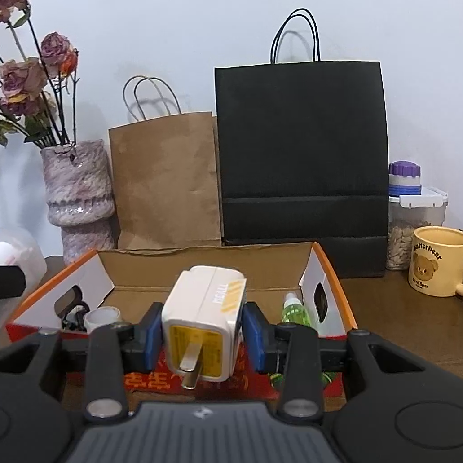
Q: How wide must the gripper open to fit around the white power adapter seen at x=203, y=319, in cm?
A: Around 3.1 centimeters across.
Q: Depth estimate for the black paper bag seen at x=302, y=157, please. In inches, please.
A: Its depth is about 18.6 inches.
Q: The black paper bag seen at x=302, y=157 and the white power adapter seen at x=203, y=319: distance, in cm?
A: The distance is about 40.1 centimeters.
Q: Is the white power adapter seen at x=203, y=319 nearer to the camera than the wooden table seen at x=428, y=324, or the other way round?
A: That would be the white power adapter.
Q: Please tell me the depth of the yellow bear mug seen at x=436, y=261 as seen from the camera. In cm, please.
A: It's 37.9 centimeters away.
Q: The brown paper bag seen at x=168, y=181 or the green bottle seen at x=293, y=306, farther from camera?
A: Looks like the brown paper bag.
